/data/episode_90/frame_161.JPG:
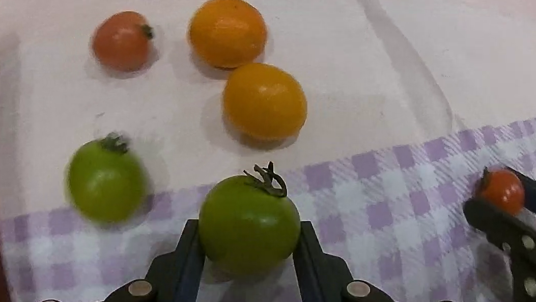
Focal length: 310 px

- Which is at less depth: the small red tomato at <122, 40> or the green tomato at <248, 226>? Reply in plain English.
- Of the small red tomato at <122, 40> and the green tomato at <248, 226>, nearest the camera position is the green tomato.
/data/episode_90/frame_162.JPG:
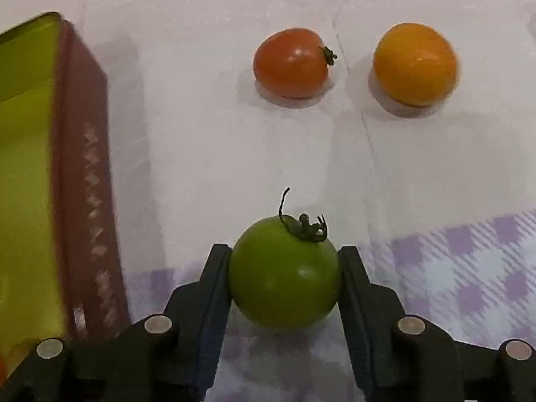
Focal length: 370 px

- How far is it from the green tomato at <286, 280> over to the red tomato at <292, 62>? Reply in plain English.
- The green tomato at <286, 280> and the red tomato at <292, 62> are 92 mm apart.
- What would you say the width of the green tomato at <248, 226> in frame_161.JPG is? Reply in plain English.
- To fit around the green tomato at <248, 226> in frame_161.JPG, the fingers should spread 35 mm.
